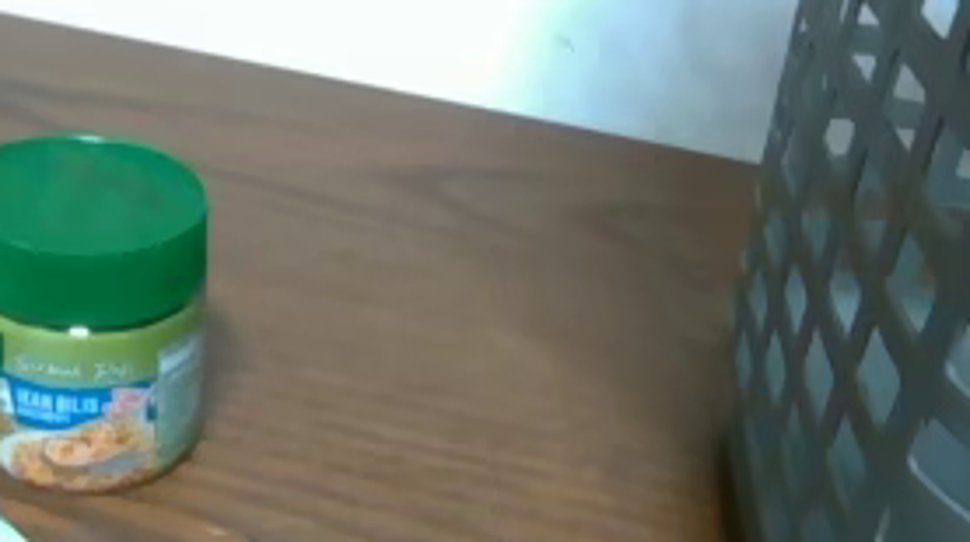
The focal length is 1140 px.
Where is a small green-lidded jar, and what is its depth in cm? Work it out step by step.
Position in the image: (78, 208)
Endpoints: (80, 138), (80, 491)
Apparent span = 491 - 138 = 353 px
Actual span ~ 10.0 cm
Distance = focal length * actual span / apparent span = 1140 * 10.0 / 353 = 32.3 cm
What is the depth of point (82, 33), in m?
0.587
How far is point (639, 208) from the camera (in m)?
0.551
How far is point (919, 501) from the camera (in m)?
0.223
